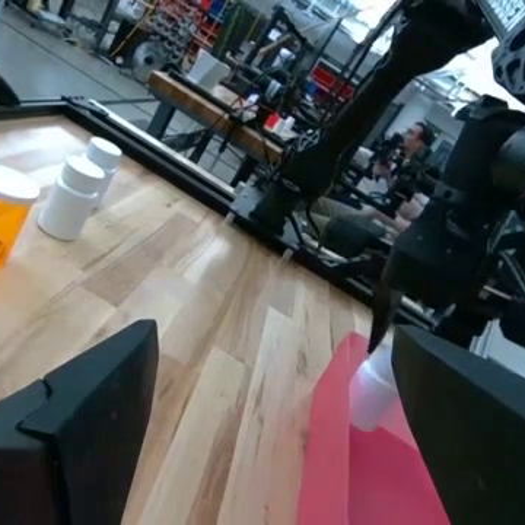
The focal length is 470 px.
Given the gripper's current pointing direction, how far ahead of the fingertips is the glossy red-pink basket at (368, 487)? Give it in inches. ~7.9 inches
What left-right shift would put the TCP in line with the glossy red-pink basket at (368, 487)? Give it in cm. 9.3 centimetres to the right
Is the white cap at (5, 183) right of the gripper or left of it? left
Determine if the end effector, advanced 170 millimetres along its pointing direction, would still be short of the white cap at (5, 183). yes
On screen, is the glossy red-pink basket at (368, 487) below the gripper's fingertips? yes
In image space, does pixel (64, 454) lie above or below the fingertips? below
